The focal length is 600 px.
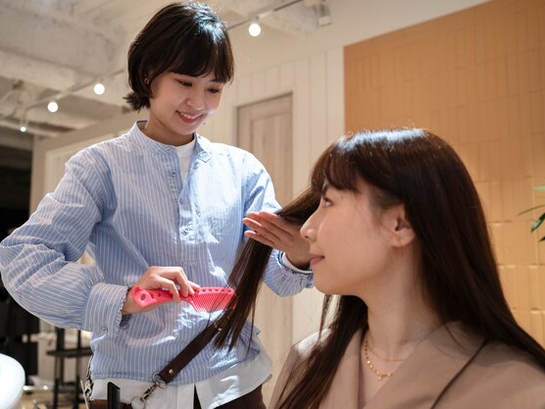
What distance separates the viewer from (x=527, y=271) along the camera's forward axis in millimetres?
3444

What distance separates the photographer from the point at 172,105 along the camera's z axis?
1.32m

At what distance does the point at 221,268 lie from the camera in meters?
1.36

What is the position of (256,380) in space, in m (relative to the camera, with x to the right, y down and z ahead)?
(-0.04, 0.40, 1.37)

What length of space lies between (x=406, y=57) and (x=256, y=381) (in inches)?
123

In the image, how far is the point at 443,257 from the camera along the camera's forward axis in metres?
1.02

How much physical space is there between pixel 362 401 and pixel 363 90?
11.1ft

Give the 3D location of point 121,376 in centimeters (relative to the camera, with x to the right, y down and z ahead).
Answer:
(-31, 35, 123)

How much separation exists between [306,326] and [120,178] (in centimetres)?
323

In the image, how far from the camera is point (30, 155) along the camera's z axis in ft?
17.0

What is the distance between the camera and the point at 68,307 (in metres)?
1.15

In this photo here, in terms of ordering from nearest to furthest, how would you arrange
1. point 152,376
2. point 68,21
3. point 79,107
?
point 152,376 < point 68,21 < point 79,107

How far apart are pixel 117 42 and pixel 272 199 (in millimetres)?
3605

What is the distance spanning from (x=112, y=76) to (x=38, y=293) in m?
3.94

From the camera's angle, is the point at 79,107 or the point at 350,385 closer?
the point at 350,385

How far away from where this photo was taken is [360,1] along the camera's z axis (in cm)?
428

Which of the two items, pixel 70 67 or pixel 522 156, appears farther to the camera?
pixel 70 67

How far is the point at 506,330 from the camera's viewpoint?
1.01 m

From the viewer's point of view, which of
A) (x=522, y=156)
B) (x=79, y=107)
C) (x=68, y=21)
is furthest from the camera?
(x=79, y=107)

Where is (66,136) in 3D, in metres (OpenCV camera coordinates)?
(-1.95, -0.64, 5.69)

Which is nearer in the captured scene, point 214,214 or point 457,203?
point 457,203

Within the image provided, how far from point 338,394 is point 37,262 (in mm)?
616

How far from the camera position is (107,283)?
1.17 meters
